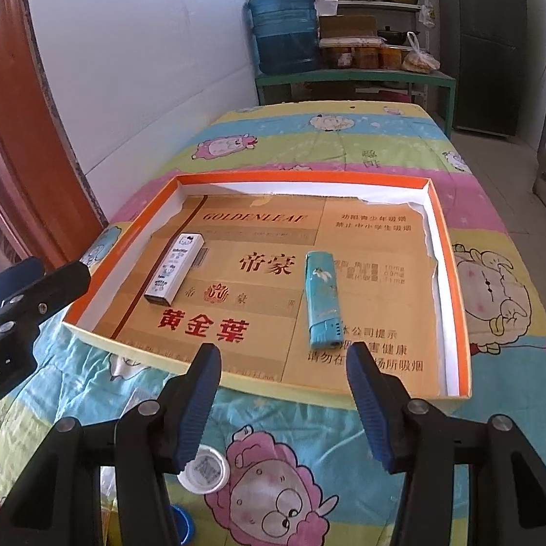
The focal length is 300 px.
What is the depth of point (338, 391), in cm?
14.3
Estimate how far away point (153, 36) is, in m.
0.38
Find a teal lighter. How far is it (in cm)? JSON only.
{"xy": [325, 322], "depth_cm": 19.5}
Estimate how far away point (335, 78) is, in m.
0.96
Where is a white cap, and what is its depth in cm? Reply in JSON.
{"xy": [206, 472], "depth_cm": 14.3}
